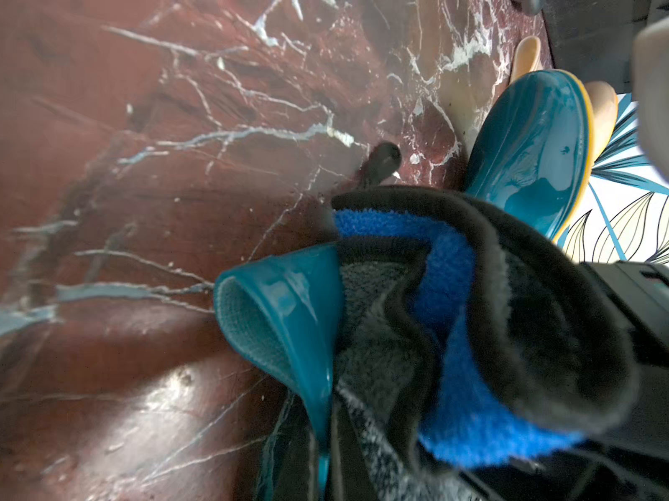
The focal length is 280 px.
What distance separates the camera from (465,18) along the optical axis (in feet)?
0.753

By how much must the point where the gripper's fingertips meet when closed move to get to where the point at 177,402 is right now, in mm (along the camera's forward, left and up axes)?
(5, 53, -2)

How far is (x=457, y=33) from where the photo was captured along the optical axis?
8.76 inches

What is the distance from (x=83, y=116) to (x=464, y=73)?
0.877 ft

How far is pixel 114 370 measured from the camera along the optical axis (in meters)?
0.084

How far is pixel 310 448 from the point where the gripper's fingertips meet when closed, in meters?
0.025

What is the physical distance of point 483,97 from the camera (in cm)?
28.4

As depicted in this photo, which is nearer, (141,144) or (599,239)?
(141,144)

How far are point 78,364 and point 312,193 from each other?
0.334 ft

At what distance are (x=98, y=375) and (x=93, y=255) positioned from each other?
0.034m

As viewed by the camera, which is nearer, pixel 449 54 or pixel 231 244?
pixel 231 244

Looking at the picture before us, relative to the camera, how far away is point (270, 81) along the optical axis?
0.363 ft

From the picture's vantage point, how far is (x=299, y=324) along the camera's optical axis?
78 millimetres

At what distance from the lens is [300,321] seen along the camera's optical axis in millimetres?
79

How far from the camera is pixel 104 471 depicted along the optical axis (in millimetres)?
86

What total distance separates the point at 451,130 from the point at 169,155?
0.729 ft

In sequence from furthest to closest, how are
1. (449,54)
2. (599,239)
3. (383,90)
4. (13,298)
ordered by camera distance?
1. (599,239)
2. (449,54)
3. (383,90)
4. (13,298)

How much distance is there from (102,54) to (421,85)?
0.593ft

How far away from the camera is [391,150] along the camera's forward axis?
0.178 m

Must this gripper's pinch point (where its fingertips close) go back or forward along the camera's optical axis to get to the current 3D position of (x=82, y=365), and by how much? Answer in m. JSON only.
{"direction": "back", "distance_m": 0.017}

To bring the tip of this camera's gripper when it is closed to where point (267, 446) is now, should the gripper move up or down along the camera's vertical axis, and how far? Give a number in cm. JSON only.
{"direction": "down", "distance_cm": 3.9}

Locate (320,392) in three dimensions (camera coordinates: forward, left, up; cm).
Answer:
(8.1, 0.4, -3.8)

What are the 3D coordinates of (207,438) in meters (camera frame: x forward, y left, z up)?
(0.111, 0.051, -0.071)

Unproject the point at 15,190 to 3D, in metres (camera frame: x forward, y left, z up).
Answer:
(0.064, 0.077, 0.014)

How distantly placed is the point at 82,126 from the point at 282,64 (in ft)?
0.242

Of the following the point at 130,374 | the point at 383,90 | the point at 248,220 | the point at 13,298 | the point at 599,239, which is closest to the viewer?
the point at 13,298

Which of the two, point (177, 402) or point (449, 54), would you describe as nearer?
point (177, 402)
